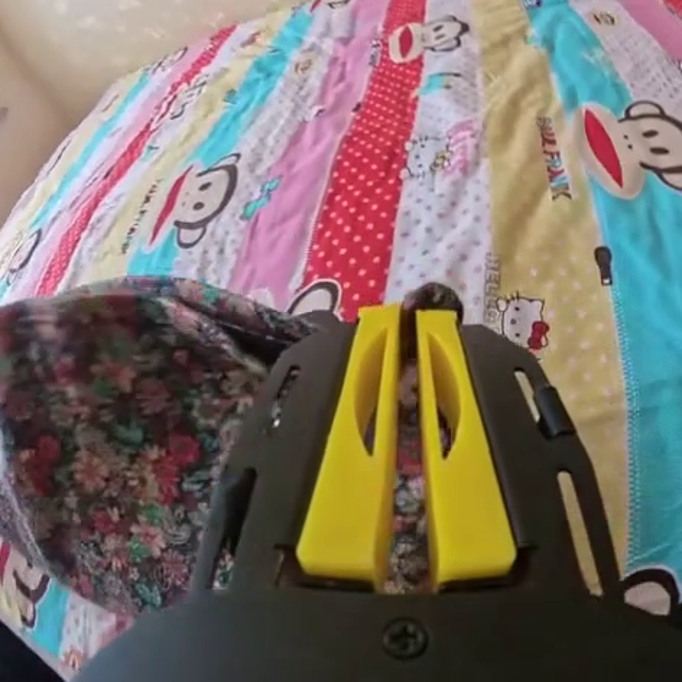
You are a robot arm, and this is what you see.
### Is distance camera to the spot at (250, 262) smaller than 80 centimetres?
Yes.

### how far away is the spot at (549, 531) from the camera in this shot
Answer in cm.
About 5.9 centimetres.

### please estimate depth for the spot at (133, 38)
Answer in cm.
About 131.9 centimetres.

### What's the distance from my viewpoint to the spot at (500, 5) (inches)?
About 28.2 inches.

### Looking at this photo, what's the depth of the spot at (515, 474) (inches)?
About 2.7 inches.

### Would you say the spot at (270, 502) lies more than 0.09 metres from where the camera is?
No.

